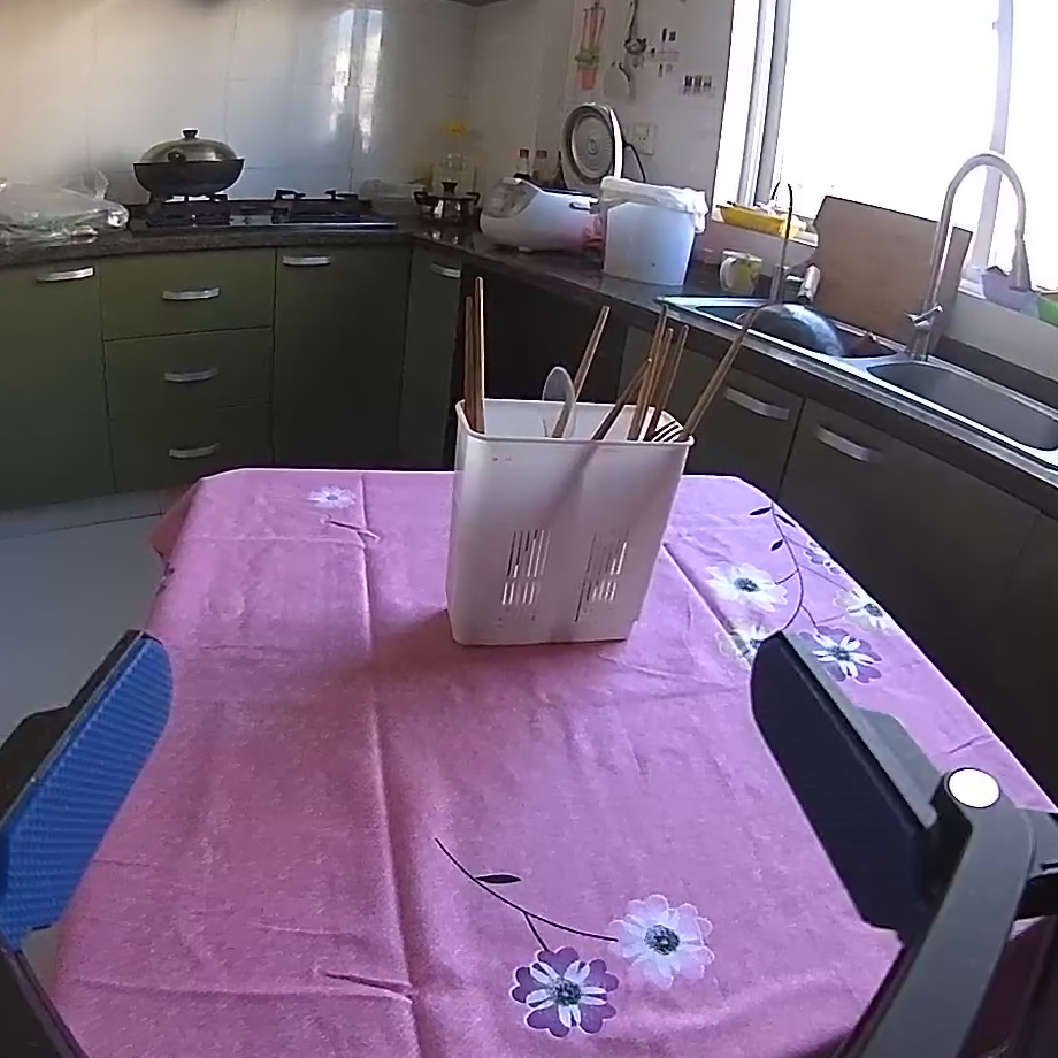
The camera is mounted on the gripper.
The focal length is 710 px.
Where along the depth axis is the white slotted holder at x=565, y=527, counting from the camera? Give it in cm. 43.1
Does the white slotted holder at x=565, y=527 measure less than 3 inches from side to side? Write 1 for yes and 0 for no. 0
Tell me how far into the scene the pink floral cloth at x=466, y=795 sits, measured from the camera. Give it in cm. 34.8
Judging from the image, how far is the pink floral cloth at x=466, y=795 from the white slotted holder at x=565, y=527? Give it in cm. 17.2
